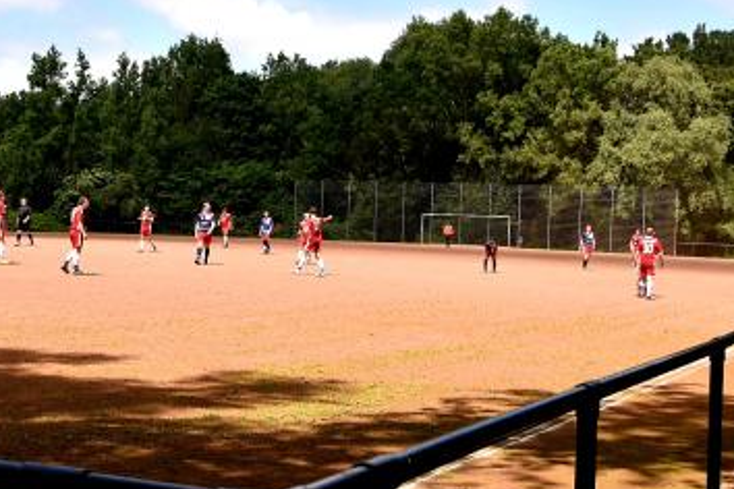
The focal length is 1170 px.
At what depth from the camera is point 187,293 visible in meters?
23.9

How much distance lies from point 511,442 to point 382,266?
110 feet

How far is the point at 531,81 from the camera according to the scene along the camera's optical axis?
255 feet

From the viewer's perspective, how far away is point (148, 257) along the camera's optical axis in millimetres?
42097

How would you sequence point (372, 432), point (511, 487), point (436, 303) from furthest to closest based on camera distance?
point (436, 303) → point (372, 432) → point (511, 487)

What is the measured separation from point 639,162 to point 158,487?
2620 inches

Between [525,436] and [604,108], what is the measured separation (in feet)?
223

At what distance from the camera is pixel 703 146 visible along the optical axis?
66814mm

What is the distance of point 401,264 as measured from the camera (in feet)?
146

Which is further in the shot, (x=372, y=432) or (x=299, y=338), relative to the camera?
(x=299, y=338)

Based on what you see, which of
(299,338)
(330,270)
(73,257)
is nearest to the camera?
(299,338)

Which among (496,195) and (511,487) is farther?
(496,195)

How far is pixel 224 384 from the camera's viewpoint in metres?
11.3

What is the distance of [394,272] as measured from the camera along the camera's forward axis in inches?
1460

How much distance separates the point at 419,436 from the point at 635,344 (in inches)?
329

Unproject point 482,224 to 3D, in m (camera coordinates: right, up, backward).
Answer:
(6.71, 1.15, -68.29)

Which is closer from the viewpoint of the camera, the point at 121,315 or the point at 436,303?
the point at 121,315

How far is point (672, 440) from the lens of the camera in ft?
30.1

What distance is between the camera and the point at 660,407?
10922 millimetres

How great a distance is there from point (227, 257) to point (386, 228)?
27.3 meters

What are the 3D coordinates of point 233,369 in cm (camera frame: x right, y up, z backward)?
(-143, -134, -1244)

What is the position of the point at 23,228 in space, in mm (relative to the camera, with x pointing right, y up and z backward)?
(-15262, 690, -51401)

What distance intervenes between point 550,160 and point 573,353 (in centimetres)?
5971
